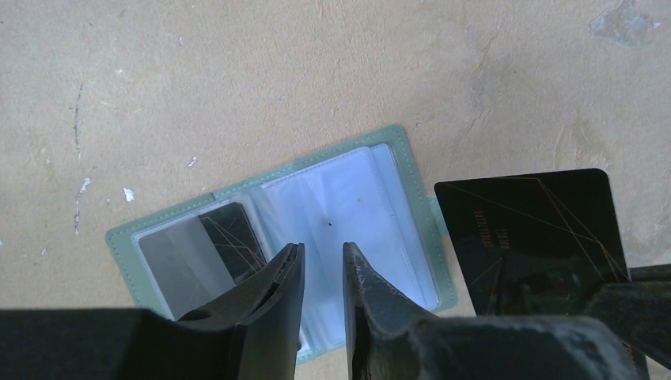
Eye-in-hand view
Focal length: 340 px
**Question:** How far are you from the sage-green card holder at pixel (x=411, y=170)? Measure from the fingertips.
**Answer:** 6.3 centimetres

